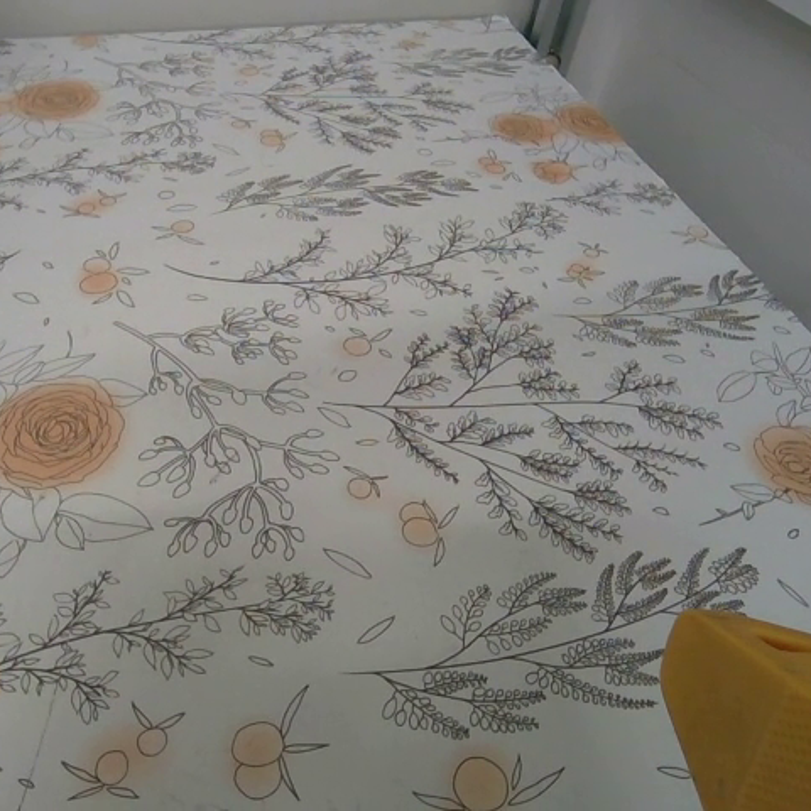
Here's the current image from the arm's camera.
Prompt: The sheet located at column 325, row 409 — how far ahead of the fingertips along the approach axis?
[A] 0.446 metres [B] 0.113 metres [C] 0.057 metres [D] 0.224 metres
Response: B

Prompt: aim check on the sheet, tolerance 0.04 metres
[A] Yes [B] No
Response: A

